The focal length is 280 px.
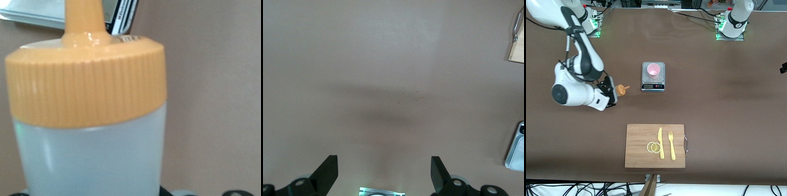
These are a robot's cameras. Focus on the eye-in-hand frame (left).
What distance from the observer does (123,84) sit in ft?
0.242

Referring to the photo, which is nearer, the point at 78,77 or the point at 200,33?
the point at 78,77

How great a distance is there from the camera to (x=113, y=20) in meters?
0.331

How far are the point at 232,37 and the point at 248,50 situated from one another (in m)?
0.024

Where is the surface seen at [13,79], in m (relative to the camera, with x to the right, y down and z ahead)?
(-0.034, -0.005, 0.080)

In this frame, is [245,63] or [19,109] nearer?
[19,109]

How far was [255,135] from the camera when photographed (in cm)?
29.0

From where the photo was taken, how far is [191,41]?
323 millimetres

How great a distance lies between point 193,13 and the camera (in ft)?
1.078

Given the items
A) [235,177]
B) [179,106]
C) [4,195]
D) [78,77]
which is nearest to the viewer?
[78,77]

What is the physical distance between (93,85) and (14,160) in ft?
1.070

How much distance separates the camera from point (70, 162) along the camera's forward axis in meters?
0.079

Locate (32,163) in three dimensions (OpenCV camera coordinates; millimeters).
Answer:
(-30, 20, 86)

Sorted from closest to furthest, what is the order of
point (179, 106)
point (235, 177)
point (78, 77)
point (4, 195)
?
point (78, 77)
point (235, 177)
point (179, 106)
point (4, 195)

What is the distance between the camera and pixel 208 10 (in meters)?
0.324

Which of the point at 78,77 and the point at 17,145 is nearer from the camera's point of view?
the point at 78,77

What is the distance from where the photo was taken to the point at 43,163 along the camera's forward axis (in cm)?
8.2

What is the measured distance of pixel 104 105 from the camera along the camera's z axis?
73 millimetres

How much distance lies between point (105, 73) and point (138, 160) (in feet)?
0.100

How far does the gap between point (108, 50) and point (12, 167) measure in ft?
1.079

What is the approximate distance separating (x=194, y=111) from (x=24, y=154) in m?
0.245

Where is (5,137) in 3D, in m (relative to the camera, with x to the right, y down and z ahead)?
(-0.163, 0.050, 0.365)

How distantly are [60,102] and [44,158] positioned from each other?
1.9 cm
